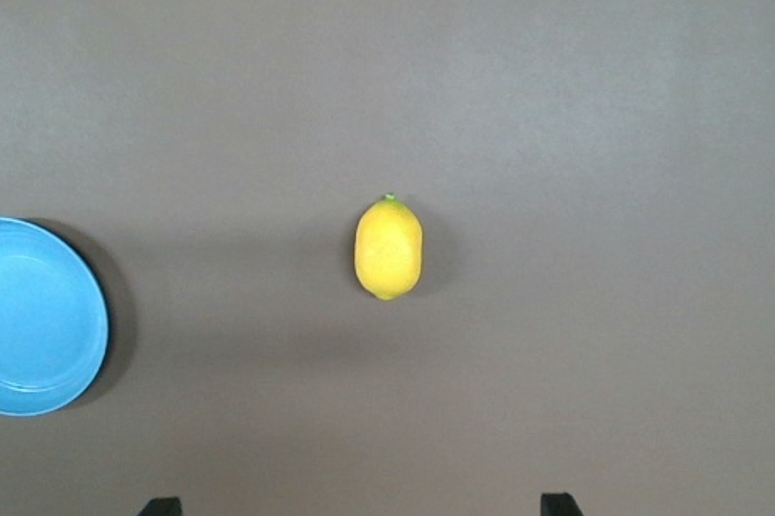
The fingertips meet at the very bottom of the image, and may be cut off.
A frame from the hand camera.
| the lemon offset from gripper (L/R) | Right 0.001 meters |
| Aim at the lemon image vertical direction | Up |
| axial distance tip to the lemon | 0.358 meters |
